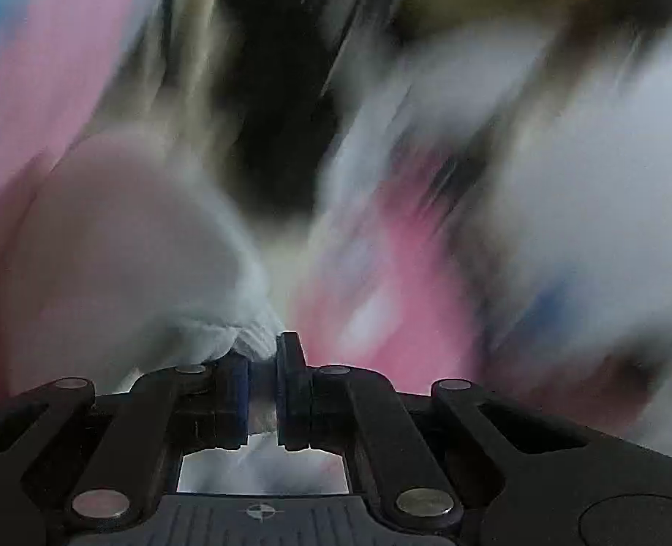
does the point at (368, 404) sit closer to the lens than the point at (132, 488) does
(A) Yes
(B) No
(B) No
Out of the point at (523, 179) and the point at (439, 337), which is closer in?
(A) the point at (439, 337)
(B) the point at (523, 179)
(A) the point at (439, 337)
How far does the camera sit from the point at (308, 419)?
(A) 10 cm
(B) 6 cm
(A) 10 cm
